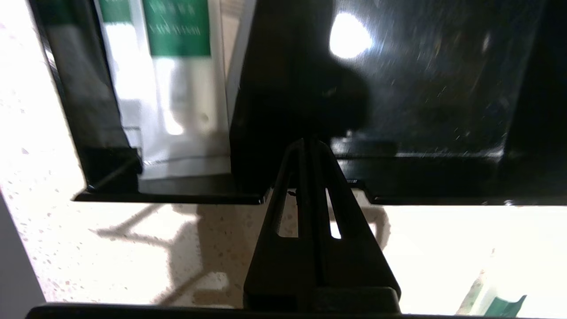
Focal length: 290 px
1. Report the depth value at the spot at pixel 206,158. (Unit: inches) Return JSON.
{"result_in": 5.8}
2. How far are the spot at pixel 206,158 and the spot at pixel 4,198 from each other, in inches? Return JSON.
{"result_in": 6.1}
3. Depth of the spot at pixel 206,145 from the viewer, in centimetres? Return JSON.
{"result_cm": 14.7}
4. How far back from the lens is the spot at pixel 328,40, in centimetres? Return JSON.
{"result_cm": 13.3}
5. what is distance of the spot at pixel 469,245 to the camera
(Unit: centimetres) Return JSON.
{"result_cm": 17.6}
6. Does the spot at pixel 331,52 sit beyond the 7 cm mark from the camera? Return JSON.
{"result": true}
